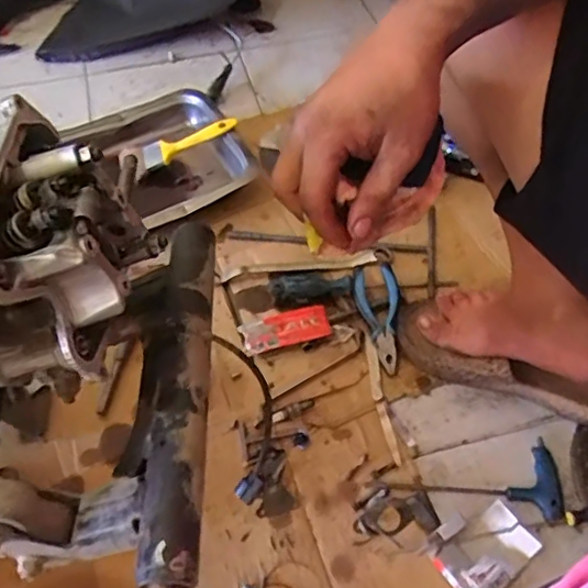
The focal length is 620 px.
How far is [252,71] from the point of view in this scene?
50.55 inches

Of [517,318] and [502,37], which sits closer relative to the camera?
[502,37]

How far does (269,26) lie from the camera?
147.2cm

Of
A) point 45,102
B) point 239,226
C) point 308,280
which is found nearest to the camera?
point 308,280

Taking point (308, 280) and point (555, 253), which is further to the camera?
point (308, 280)

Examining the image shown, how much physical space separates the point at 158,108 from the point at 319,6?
64.7 cm

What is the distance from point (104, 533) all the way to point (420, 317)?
0.517m

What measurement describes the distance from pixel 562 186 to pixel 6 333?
1.328ft

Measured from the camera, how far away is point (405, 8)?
1.311 ft

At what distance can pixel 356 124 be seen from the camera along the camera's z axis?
37.8cm

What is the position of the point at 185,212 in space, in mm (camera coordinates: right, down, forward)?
(-164, -122, 936)

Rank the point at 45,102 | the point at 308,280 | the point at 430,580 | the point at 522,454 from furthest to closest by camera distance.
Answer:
1. the point at 45,102
2. the point at 308,280
3. the point at 522,454
4. the point at 430,580

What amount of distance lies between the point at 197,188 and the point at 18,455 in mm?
510

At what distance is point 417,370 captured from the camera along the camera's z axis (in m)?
0.786

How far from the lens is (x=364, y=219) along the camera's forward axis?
0.406 metres

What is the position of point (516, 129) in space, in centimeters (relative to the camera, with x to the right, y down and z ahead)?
(17.5, -13.0, 49.0)

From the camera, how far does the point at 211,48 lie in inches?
54.01

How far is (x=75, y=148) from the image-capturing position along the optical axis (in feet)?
1.125

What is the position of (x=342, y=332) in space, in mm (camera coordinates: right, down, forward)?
(64, 51, 817)

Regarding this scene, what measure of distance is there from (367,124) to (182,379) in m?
0.213

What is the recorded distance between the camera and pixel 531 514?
2.169 feet

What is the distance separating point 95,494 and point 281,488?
1.026 ft

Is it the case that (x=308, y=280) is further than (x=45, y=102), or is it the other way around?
(x=45, y=102)
